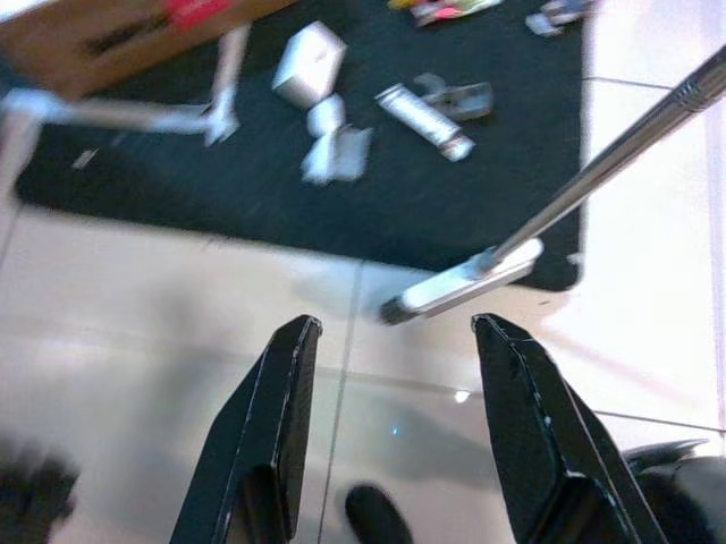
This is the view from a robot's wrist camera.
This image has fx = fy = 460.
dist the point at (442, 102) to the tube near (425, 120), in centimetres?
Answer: 5.2
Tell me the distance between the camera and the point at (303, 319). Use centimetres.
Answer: 11.5
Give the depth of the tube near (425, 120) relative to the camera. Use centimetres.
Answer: 76.7
